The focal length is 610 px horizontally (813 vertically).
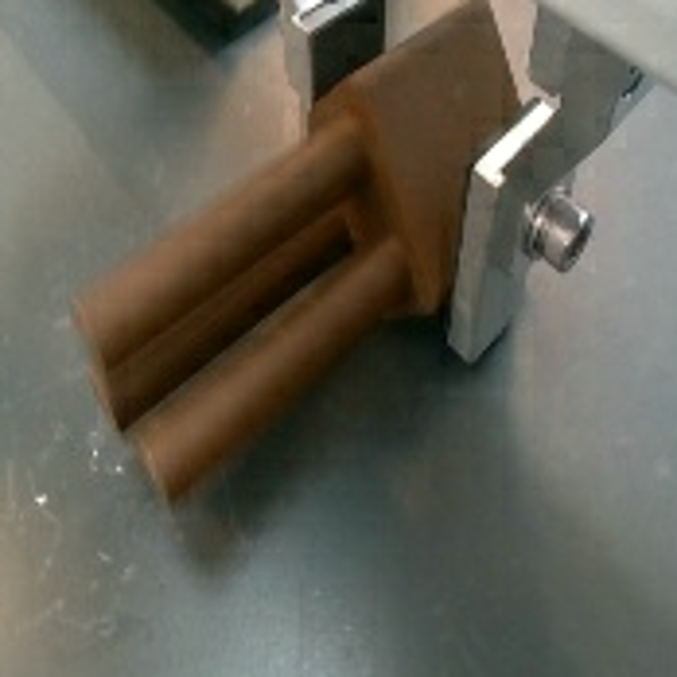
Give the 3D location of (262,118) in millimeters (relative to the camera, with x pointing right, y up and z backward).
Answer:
(-23, 50, -188)

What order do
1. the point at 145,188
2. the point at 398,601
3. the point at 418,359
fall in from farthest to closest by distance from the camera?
the point at 145,188, the point at 418,359, the point at 398,601

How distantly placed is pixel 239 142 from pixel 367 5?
0.062 meters

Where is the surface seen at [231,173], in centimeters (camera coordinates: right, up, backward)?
(-3.0, 3.5, -17.8)

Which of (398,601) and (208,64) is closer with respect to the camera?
(398,601)

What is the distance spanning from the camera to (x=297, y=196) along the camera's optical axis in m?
0.116

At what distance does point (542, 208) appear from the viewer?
0.111 metres

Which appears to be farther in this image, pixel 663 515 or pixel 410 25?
pixel 410 25

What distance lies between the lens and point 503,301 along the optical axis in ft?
0.423

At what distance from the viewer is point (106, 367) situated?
0.353ft

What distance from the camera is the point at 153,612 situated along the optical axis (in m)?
0.122

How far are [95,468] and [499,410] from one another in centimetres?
9.1

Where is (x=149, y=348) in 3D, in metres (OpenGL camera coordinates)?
(-0.035, -0.001, -0.114)

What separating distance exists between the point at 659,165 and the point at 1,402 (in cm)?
17.8

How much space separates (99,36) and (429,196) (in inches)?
5.70

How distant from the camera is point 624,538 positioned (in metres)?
0.120

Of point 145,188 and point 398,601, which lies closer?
point 398,601

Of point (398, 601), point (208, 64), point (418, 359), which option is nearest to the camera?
point (398, 601)

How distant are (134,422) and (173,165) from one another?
0.261ft

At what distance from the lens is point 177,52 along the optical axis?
0.206m

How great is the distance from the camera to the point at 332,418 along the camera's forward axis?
0.455ft

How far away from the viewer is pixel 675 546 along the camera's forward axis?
119 mm

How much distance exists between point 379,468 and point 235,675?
0.140ft
